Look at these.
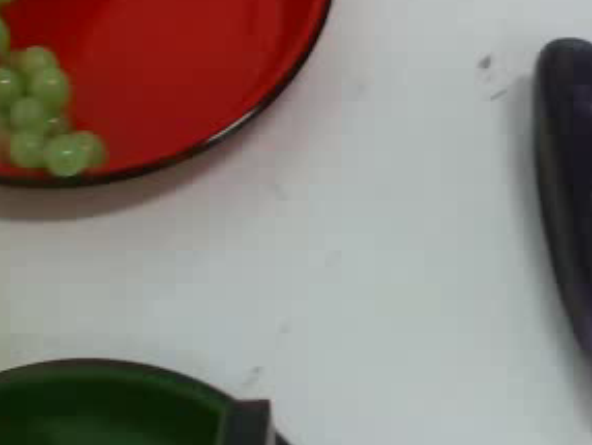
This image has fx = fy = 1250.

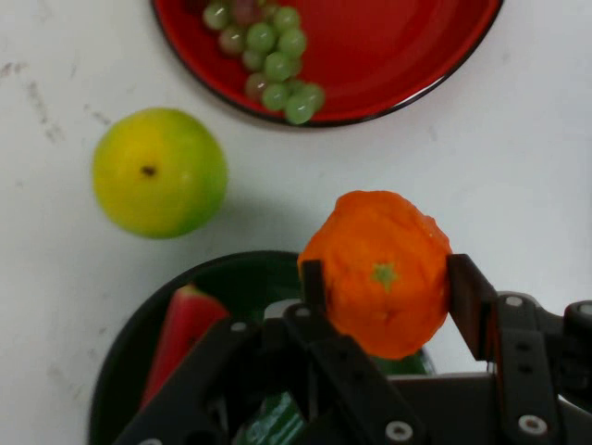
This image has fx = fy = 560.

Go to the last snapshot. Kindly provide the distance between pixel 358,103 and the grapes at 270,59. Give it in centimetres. 6.4 cm.
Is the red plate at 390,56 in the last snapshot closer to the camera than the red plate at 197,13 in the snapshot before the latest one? Yes.
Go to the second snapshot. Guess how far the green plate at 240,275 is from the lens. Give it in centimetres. 35.6 cm.
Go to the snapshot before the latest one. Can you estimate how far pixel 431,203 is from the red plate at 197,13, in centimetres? 15.5 cm.
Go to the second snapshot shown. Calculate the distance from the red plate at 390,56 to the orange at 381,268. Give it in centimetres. 23.0 cm.
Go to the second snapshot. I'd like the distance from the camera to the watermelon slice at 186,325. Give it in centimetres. 30.5 cm.
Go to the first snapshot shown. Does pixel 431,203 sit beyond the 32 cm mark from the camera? Yes.
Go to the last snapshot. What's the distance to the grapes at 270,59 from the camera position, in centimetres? 34.9 cm.
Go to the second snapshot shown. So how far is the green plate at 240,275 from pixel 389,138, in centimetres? 13.4 cm.
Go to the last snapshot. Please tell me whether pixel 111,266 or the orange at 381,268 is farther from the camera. Pixel 111,266.
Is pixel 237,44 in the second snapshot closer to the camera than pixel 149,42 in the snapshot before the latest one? Yes.
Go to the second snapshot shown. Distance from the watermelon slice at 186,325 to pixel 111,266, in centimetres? 11.0 cm.
